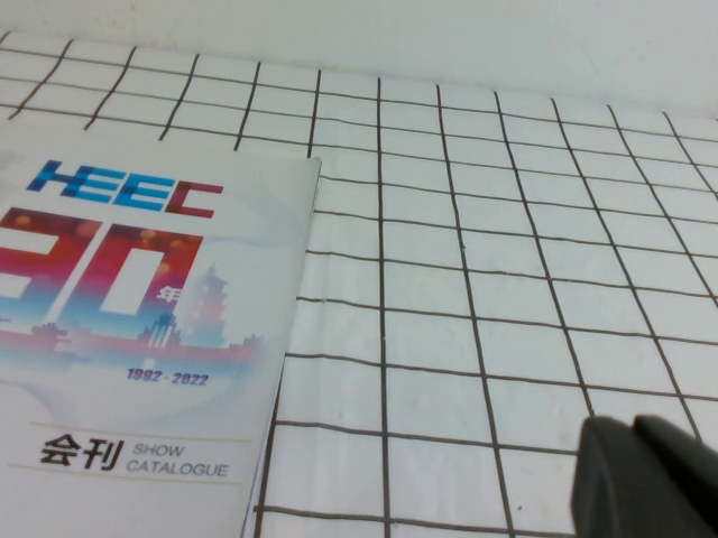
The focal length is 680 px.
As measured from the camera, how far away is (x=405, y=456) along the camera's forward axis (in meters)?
0.28

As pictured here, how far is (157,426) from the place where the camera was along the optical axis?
10.55 inches

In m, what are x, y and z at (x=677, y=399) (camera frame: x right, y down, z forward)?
(0.152, 0.055, 0.325)

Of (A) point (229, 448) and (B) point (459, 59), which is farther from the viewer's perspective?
(B) point (459, 59)

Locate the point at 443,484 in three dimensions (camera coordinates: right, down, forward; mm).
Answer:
(34, 80, 271)

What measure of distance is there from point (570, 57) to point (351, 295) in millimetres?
321

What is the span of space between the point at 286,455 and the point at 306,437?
0.040 feet

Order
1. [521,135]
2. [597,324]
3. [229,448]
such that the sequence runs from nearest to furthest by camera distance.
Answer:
[229,448]
[597,324]
[521,135]

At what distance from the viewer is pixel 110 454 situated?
0.26 m

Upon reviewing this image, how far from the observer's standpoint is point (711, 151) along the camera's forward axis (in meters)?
0.53

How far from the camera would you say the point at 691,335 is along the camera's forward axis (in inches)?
14.29

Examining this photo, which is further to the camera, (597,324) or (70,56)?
(70,56)

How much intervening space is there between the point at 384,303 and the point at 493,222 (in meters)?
0.11

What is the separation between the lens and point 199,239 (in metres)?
0.36

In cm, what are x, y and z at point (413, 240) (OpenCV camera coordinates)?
(3.3, -2.5, 39.5)

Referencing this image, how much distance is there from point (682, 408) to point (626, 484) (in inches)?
10.23

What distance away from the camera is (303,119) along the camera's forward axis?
48.9 cm

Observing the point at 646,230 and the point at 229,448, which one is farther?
the point at 646,230

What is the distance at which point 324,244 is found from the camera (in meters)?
0.38

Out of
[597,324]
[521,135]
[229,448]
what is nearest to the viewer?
[229,448]

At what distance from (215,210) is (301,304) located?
0.272 ft

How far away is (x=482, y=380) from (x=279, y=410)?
0.317 feet

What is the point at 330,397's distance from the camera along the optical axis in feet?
0.97
